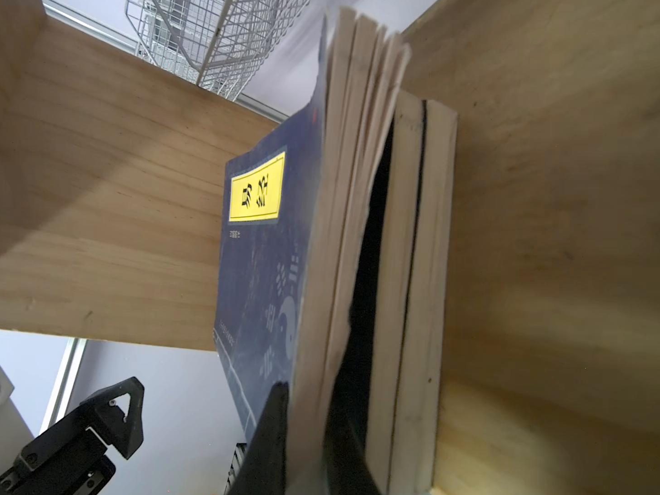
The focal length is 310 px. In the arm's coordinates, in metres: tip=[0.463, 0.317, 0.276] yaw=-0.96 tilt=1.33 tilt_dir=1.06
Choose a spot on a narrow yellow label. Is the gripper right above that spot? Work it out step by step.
Narrow yellow label: pixel (262, 192)
Going straight down, the gripper lands at: (408, 406)
Error right in the picture ~ -0.012 m
Error up in the picture ~ 0.080 m
Picture right, in the arm's axes = (cos(yaw), sin(yaw)) = (cos(-0.96), sin(-0.96)) = (0.574, -0.819)
Picture up, in the arm's axes = (-sin(yaw), cos(yaw)) = (0.819, 0.574)
Move = error right * picture right + error up * picture up = -0.012 * (0.574, -0.819) + 0.080 * (0.819, 0.574) = (0.059, 0.056) m
Target = tip + move = (0.463, 0.317) + (0.059, 0.056) = (0.522, 0.373) m
Distance to move = sqrt(0.059**2 + 0.056**2) = 0.081 m
Lined up (within 0.02 m)? 0.081 >= 0.02, so no
